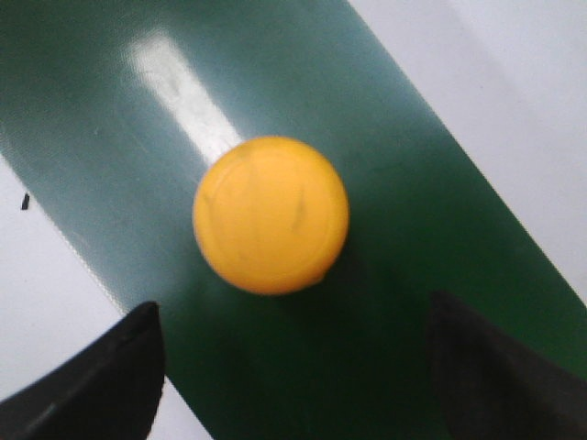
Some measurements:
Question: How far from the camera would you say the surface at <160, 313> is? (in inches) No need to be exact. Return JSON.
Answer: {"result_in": 7}

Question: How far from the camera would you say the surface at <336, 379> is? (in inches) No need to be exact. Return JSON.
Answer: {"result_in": 7}

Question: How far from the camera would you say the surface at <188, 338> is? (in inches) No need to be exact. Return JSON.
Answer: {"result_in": 7}

